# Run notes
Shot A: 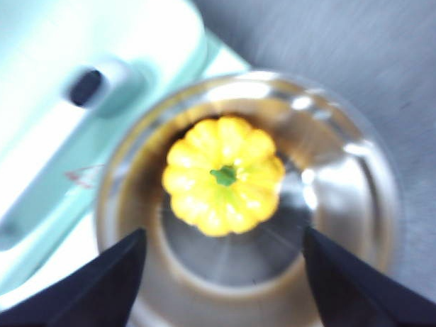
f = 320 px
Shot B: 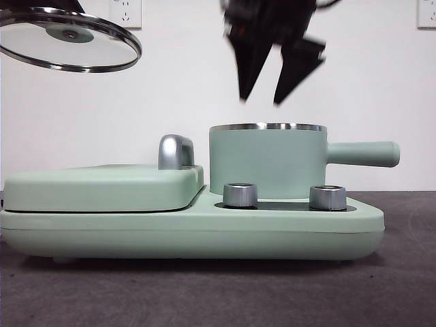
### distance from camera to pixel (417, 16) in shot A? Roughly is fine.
12 inches

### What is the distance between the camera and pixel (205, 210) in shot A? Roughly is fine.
8 inches

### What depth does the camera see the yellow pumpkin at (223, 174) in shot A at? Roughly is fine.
7 inches

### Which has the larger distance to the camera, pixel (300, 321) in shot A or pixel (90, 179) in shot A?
pixel (90, 179) in shot A

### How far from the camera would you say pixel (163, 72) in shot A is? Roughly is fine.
8 inches

